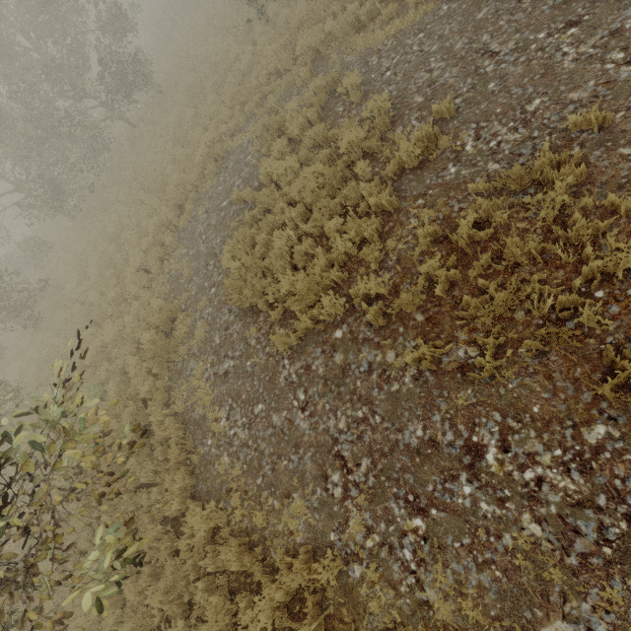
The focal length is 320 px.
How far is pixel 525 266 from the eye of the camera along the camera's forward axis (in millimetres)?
4105

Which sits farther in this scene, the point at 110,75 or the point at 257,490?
the point at 110,75

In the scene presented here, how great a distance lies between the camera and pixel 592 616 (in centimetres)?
286

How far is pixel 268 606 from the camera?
435 centimetres

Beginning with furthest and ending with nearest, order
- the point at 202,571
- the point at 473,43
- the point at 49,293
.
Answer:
the point at 49,293 > the point at 473,43 > the point at 202,571

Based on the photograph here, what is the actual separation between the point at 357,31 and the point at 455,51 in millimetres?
4407

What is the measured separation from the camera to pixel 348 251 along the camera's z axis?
19.6 feet

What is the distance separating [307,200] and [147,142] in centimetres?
1684

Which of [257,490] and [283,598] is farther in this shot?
[257,490]

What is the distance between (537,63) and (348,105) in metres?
4.29

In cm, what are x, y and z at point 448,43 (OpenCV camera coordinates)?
(288, -589, 684)

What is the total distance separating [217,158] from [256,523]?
39.6 ft

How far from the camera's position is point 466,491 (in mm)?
3740

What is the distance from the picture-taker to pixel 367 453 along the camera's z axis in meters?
4.60

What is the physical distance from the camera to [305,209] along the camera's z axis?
23.9 feet

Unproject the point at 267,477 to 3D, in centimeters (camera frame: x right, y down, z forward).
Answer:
(-83, 281, 546)

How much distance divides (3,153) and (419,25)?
21512 millimetres

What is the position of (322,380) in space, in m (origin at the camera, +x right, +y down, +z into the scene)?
(0.13, 1.13, 5.54)

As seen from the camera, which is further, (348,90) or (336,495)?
(348,90)

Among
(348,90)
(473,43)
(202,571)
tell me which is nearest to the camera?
(202,571)

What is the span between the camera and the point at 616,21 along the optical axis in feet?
15.7

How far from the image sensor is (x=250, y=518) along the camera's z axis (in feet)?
17.6

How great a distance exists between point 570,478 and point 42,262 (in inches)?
1297
